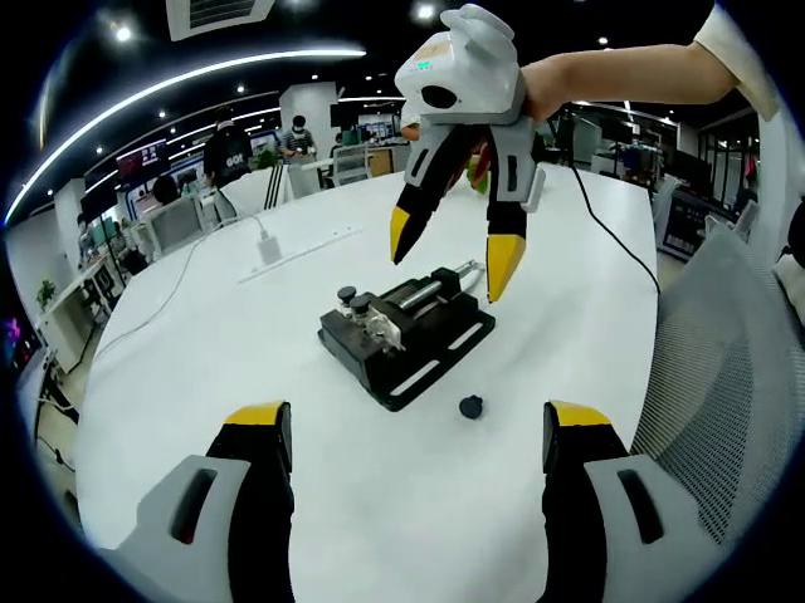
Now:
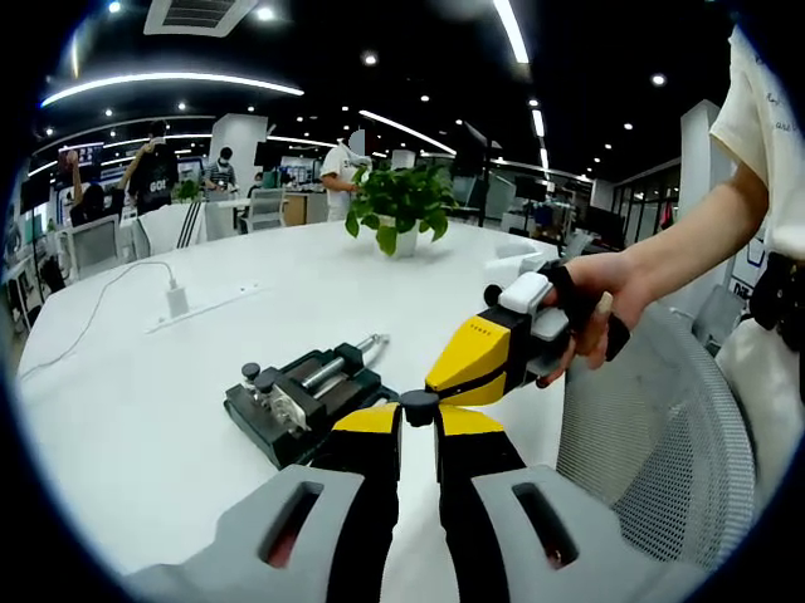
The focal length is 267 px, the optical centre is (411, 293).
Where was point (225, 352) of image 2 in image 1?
[321, 289]
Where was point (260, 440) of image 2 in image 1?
[352, 360]
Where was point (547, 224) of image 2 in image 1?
[636, 168]
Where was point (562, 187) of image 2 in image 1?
[648, 130]
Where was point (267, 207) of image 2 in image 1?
[351, 164]
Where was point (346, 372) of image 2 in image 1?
[443, 296]
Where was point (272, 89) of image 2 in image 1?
[331, 55]
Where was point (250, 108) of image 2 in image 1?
[314, 76]
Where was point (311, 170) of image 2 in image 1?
[391, 124]
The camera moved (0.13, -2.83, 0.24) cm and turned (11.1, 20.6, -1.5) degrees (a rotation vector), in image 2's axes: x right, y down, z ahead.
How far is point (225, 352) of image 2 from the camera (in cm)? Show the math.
Same point in image 1: (321, 289)
Lens distortion: too large to triangulate
Estimated depth ~ 30.0 cm
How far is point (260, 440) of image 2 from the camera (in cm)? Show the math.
Same point in image 1: (352, 360)
Lens distortion: too large to triangulate
Estimated depth ~ 16.5 cm
